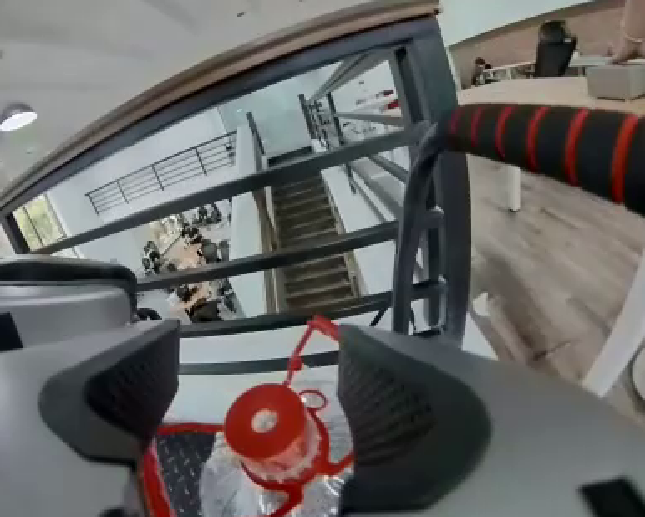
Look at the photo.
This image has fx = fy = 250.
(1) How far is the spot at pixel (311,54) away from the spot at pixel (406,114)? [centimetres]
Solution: 30.2
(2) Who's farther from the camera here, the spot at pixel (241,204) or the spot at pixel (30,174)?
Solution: spot at pixel (241,204)
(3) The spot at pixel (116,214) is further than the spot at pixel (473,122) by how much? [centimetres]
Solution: 644.9
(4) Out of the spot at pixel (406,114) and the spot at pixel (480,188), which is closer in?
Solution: spot at pixel (406,114)
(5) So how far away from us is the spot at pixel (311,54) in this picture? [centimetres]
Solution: 33.6
